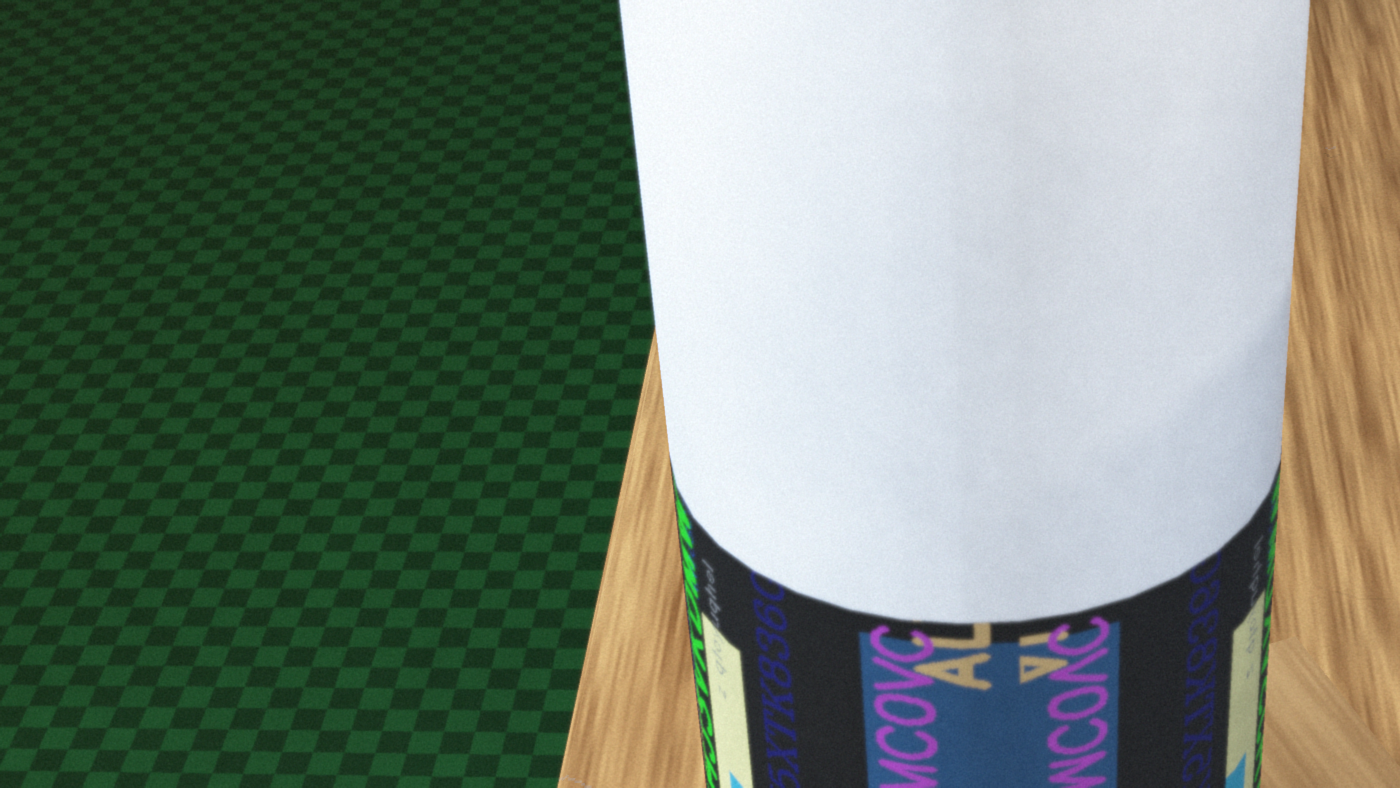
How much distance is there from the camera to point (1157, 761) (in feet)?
1.142

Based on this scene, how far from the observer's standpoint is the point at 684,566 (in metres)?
0.366

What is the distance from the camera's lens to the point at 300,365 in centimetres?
205.9

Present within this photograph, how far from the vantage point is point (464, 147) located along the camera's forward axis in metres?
2.341

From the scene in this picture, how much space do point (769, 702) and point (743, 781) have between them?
0.023m

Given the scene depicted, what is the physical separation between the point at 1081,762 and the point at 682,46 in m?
0.116

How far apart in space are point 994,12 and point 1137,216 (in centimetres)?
3.2

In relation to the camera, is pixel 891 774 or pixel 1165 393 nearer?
pixel 1165 393

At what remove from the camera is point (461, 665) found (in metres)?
1.732

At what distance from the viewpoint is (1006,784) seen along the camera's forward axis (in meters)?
0.342

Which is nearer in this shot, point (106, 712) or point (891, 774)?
point (891, 774)

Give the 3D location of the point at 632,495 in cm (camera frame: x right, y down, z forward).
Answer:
(-1.7, 2.5, 61.2)

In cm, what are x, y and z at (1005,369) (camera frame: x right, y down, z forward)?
(3.7, -0.3, 30.3)

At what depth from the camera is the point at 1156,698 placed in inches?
13.42

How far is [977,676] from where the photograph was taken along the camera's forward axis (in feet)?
1.087

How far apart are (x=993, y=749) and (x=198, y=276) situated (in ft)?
6.290

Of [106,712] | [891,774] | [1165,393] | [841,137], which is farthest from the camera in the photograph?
[106,712]

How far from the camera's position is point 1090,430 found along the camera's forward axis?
1.017 ft

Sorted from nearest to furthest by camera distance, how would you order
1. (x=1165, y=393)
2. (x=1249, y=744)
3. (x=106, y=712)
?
(x=1165, y=393) < (x=1249, y=744) < (x=106, y=712)

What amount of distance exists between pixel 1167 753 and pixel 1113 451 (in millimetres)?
57

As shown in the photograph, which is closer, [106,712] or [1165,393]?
[1165,393]

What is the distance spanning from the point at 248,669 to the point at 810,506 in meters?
1.472

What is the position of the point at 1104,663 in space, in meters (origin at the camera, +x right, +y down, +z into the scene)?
(0.054, 0.036, 0.333)
